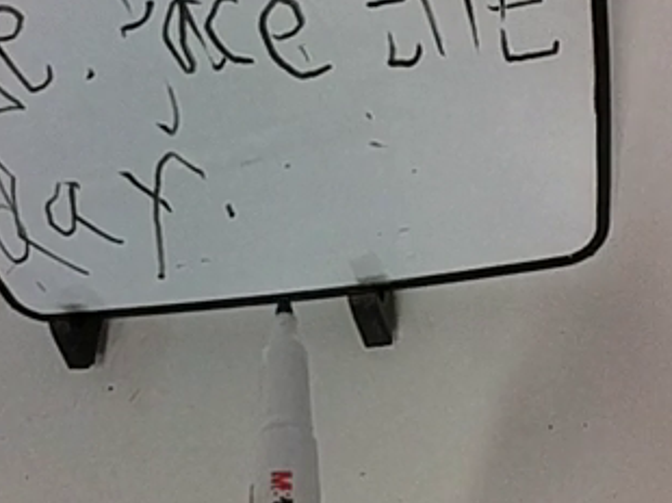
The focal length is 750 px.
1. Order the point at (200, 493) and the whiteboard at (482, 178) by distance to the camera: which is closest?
The whiteboard at (482, 178).
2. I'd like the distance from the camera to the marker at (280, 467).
10 centimetres.
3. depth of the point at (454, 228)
31 centimetres.
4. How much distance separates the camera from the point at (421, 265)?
33 centimetres.
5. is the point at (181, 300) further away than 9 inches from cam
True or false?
True.
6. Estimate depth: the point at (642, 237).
34 centimetres.
